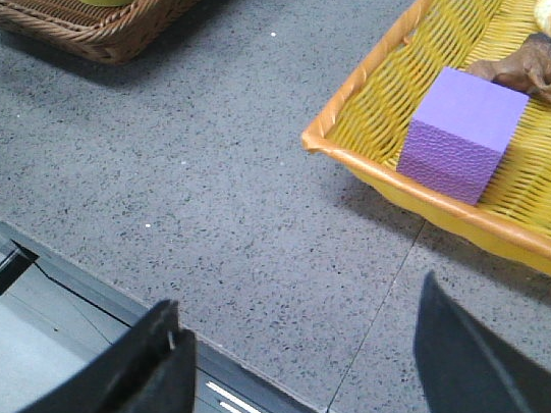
### between the spot at 185,170 and the spot at 353,24 which is further from camera
Return JSON.
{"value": "spot at 353,24"}

### Which is farther away in this picture, the spot at 508,410 or the spot at 53,127? Return JSON.
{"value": "spot at 53,127"}

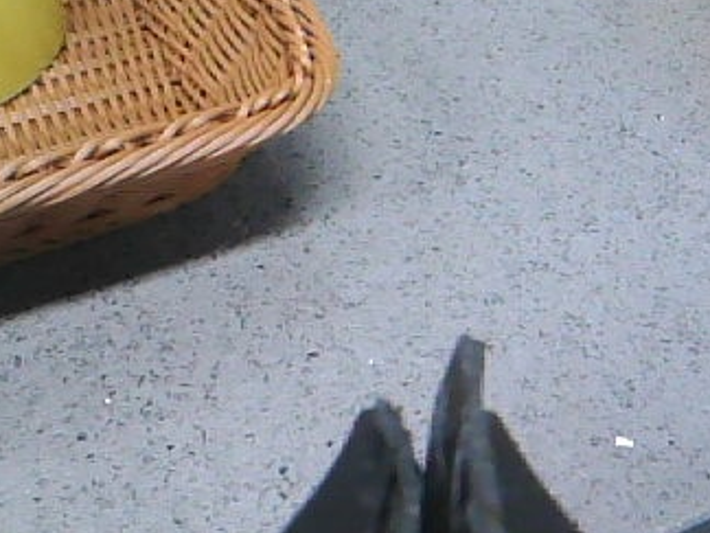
### between the spot at 616,191 and the spot at 250,463 which is further from camera
Return JSON.
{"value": "spot at 616,191"}

### Which is farther away in this picture, the spot at 487,9 or the spot at 649,312? Return JSON.
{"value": "spot at 487,9"}

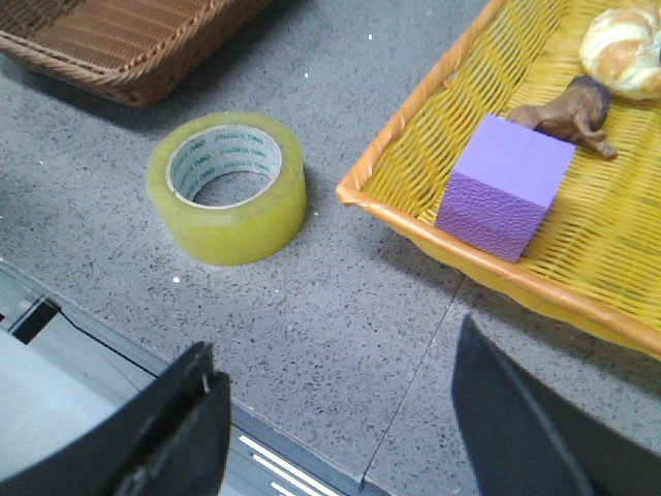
### between the spot at 216,464 and the spot at 619,351 which is further from camera
Return JSON.
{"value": "spot at 619,351"}

### Which is farther away in this picture, the spot at 172,57 or the spot at 184,339? Return JSON.
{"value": "spot at 172,57"}

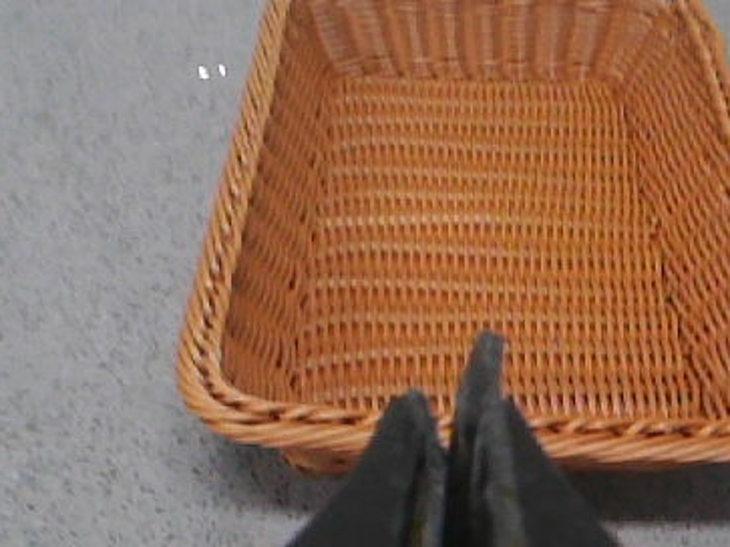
### between the spot at 141,107 and the spot at 260,85 which is further from camera
Return JSON.
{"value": "spot at 141,107"}

### Which is farther away in this picture, the spot at 531,9 or the spot at 310,509? Return JSON.
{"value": "spot at 531,9"}

